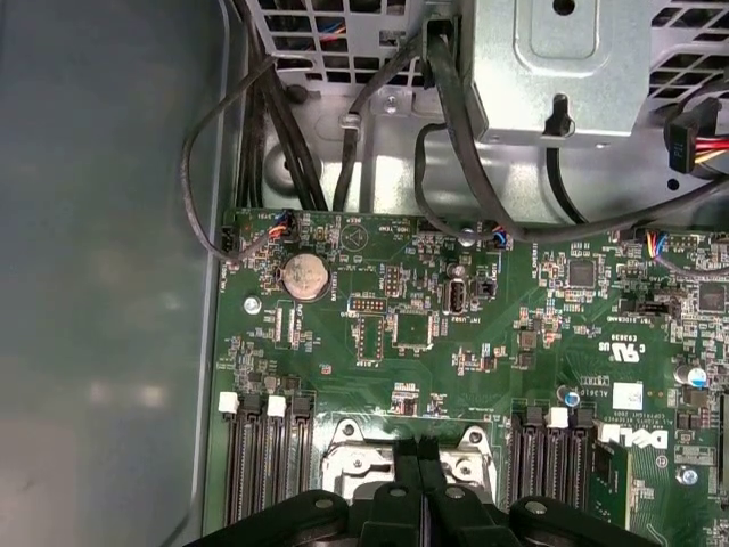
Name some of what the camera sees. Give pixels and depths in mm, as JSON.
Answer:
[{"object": "green circuit board", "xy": [376, 342], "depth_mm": 201}]

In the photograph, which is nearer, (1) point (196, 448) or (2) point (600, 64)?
(2) point (600, 64)

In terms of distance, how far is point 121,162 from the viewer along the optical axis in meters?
0.124

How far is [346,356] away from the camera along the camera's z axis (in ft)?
0.660

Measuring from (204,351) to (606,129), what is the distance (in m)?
0.170

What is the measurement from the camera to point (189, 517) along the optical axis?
19.0 centimetres

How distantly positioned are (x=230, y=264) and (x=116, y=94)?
96mm

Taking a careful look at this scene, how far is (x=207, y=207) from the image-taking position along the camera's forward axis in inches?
7.59

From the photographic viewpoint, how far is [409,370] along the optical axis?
0.200 meters

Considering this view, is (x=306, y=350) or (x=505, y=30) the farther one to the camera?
(x=306, y=350)

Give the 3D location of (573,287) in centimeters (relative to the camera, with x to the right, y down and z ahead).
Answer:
(9.4, 0.2, 20.0)

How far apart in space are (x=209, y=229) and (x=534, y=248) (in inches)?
5.67

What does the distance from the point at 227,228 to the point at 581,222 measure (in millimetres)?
160

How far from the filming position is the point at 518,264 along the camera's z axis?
7.92 inches

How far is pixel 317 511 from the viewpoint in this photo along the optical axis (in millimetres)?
100

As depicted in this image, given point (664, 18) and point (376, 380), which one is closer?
point (664, 18)

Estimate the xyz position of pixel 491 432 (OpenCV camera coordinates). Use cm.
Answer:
(5.7, 6.6, 19.8)

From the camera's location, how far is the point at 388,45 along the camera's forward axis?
0.587ft
